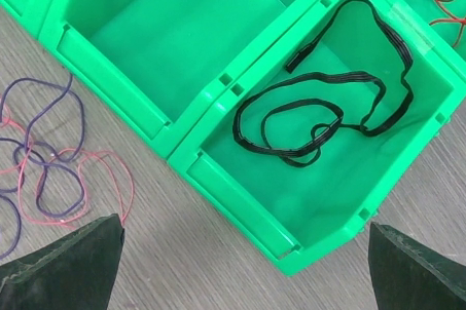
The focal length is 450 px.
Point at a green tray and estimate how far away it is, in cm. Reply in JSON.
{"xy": [301, 209], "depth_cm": 35.6}
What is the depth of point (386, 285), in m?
0.130
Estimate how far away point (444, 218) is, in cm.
38.6
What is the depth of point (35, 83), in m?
0.332
